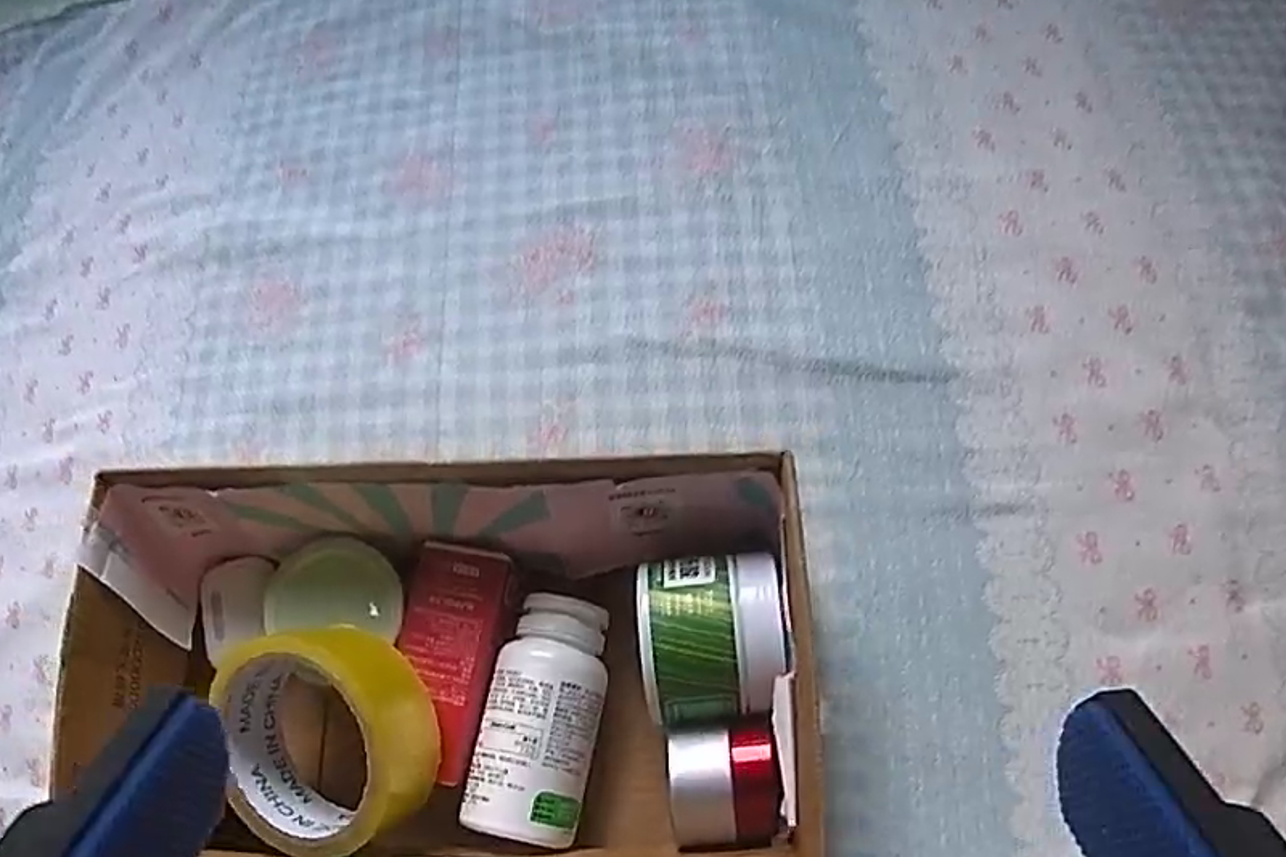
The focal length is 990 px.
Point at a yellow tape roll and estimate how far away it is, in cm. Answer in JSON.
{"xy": [323, 737], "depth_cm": 43.6}
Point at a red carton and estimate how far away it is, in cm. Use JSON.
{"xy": [450, 624], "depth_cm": 41.4}
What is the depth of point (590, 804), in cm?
40.4
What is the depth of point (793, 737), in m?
0.334
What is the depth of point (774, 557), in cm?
41.8
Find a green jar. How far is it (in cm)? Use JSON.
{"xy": [711, 637], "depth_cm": 36.9}
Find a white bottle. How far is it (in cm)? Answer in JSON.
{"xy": [537, 716], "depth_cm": 38.6}
